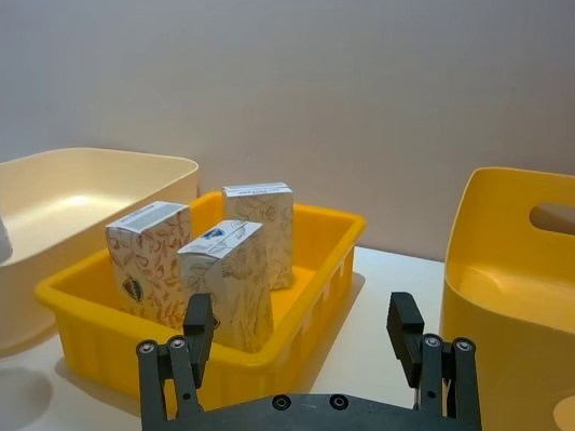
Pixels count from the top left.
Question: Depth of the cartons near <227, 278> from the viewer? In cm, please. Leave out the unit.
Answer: 26.8

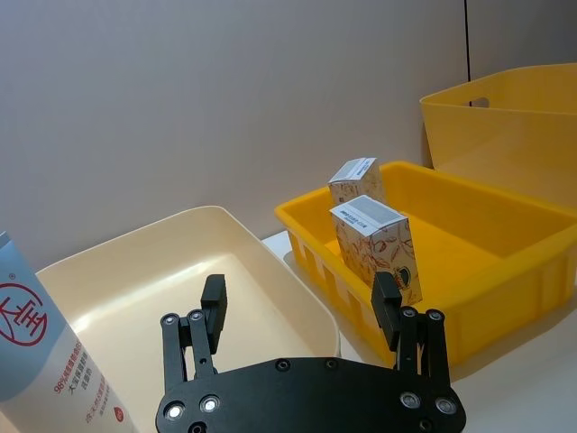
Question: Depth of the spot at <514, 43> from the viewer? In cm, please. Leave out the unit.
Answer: 57.4

